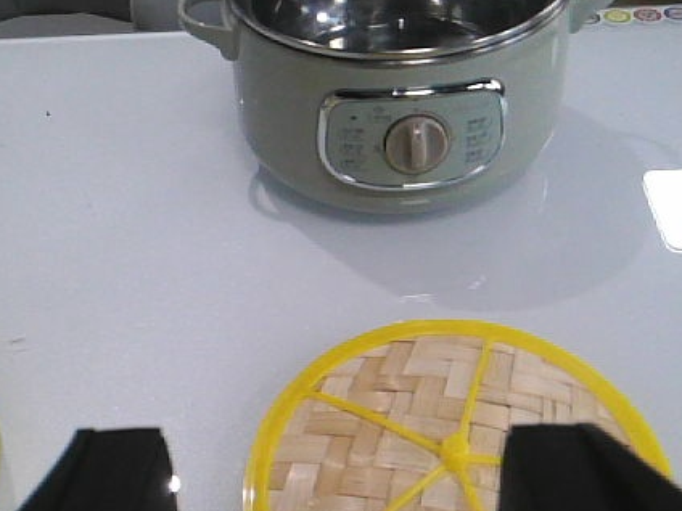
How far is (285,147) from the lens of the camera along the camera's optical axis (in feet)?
1.81

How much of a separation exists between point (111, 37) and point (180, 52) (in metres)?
0.08

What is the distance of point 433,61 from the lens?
0.48 metres

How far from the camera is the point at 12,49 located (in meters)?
0.79

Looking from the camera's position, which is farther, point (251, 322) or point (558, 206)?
point (558, 206)

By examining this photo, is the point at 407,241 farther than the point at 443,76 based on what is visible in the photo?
Yes

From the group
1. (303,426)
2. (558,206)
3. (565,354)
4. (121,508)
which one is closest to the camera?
(121,508)

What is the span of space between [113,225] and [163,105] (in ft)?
0.52

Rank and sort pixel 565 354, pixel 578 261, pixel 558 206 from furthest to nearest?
pixel 558 206 > pixel 578 261 > pixel 565 354

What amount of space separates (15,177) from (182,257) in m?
0.18

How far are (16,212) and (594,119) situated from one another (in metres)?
0.47

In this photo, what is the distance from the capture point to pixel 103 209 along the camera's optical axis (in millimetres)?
611

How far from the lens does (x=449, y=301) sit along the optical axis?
530mm

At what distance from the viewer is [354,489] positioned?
397 mm

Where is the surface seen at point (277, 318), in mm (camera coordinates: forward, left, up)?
(524, 42, -42)

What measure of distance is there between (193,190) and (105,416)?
0.21 metres

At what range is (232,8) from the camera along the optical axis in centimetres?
52.9

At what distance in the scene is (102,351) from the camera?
1.673 feet

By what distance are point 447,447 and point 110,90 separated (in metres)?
0.49

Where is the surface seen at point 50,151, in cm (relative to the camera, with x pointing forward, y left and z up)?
(66.7, 24.5, 8.8)

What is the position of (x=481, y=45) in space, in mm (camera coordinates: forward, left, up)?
(483, -84, 126)

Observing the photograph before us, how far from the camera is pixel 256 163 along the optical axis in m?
0.64
